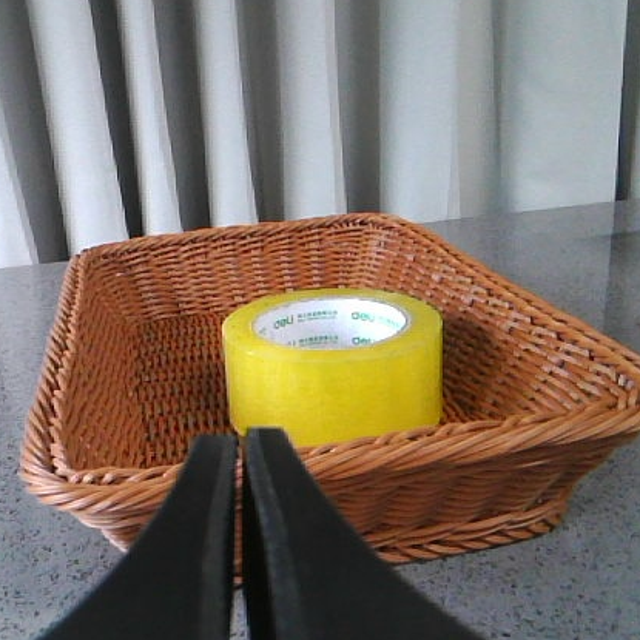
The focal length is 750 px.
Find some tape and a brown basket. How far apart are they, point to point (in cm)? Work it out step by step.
Tape: at (324, 364), depth ≈ 33.1 cm
Brown basket: at (545, 394), depth ≈ 33.8 cm
Difference in the image plane ≈ 9.9 cm
Depth difference = 33.8 - 33.1 = 0.7 cm
Distance = √(difference in the image plane² + depth difference²) = √(9.9² + 0.7²) = 9.9 cm
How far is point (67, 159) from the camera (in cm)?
73.5
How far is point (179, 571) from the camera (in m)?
0.08
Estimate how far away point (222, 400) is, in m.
0.41
